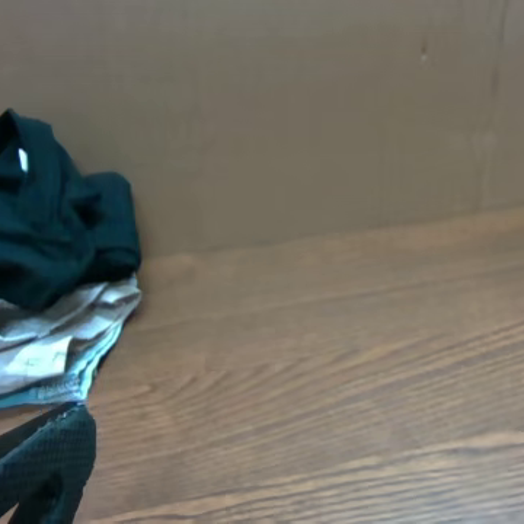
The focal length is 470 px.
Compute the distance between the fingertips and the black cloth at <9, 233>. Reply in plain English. Straight-line range from the fingertips to the black cloth at <9, 233>: 0.377 metres.
